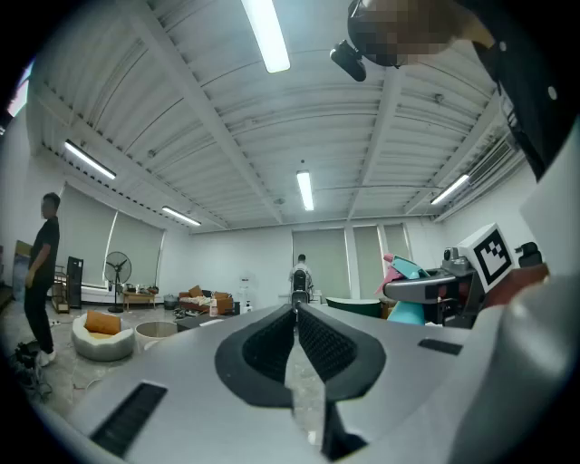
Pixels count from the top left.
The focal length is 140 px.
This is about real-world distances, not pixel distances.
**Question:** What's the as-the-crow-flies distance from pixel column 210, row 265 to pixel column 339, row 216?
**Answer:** As the crow flies, pixel column 210, row 265 to pixel column 339, row 216 is 4.25 meters.

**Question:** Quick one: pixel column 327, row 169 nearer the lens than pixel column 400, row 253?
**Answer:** Yes.

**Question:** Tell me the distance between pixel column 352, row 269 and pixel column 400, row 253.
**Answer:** The real-world distance between pixel column 352, row 269 and pixel column 400, row 253 is approximately 1.45 meters.

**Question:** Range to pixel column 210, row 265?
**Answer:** The depth of pixel column 210, row 265 is 4.03 meters.

